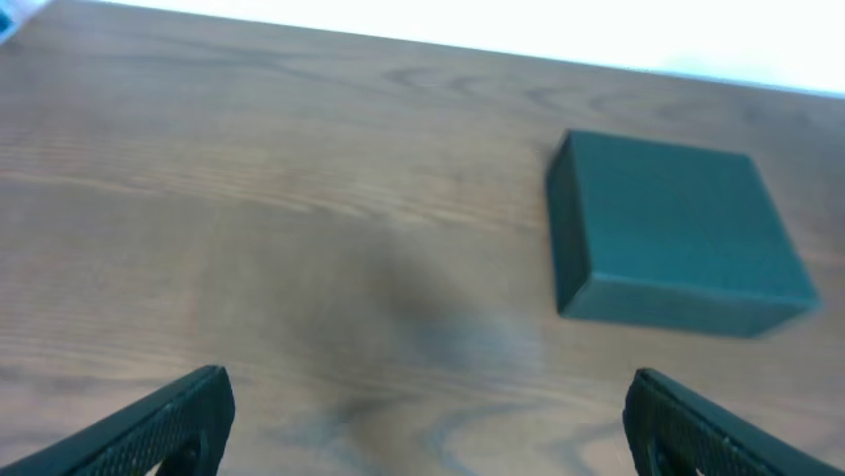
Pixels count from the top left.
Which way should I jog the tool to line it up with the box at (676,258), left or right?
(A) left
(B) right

(B) right

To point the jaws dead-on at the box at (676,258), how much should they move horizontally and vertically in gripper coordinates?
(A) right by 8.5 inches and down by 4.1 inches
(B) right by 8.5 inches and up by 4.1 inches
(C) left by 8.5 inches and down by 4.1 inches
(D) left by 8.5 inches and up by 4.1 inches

(A) right by 8.5 inches and down by 4.1 inches

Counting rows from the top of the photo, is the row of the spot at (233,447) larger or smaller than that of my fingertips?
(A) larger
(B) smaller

(A) larger

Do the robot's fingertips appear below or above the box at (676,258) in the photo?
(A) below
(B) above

(A) below

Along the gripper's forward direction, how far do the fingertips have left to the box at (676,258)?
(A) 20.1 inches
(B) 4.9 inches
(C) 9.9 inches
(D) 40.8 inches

(C) 9.9 inches

